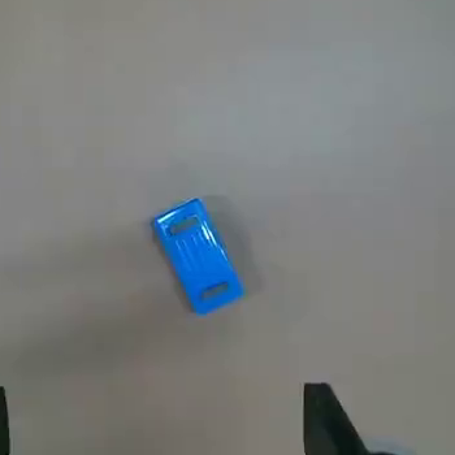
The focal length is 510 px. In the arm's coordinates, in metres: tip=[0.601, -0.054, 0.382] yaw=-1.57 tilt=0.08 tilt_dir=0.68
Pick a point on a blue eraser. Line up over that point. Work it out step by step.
Blue eraser: at (198, 258)
Going straight down, the gripper lands at: (196, 247)
Offset right in the picture ≈ 0.002 m
Offset up in the picture ≈ -0.010 m
Picture right, in the arm's axes = (cos(yaw), sin(yaw)) = (cos(-1.57), sin(-1.57)) = (0.001, -1.000)
Picture up, in the arm's axes = (-sin(yaw), cos(yaw)) = (1.000, 0.001)
Move = offset right * picture right + offset up * picture up = 0.002 * (0.001, -1.000) + (-0.010) * (1.000, 0.001) = (-0.010, -0.002) m
Target = tip + move = (0.601, -0.054) + (-0.010, -0.002) = (0.591, -0.056) m
Distance to move = sqrt((-0.010)^2 + (-0.002)^2) = 0.010 m
Lined up already (within 0.02 m)? 0.010 < 0.02, so yes
